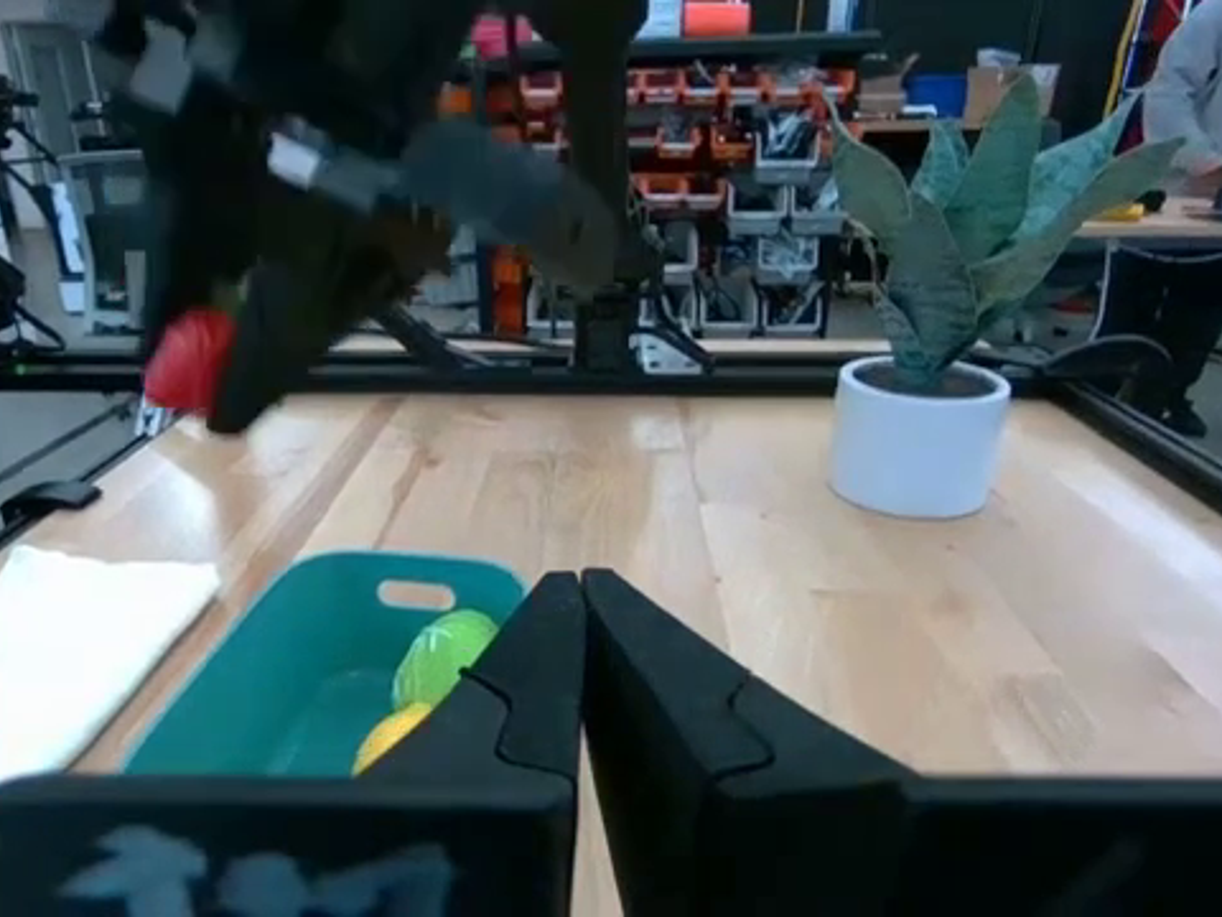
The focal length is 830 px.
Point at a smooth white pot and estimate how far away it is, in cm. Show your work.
Pixel: (917, 434)
Opposite edges: (914, 518), (923, 389)
Size in the image = sqrt((923 - 914)^2 + (518 - 389)^2) = 129 px
Actual size ≈ 8.1 cm
Depth = focal length * actual size / size in the image = 830 * 8.1 / 129 = 52.1 cm
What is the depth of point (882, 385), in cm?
52.9
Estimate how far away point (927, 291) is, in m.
0.471
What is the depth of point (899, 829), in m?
0.035
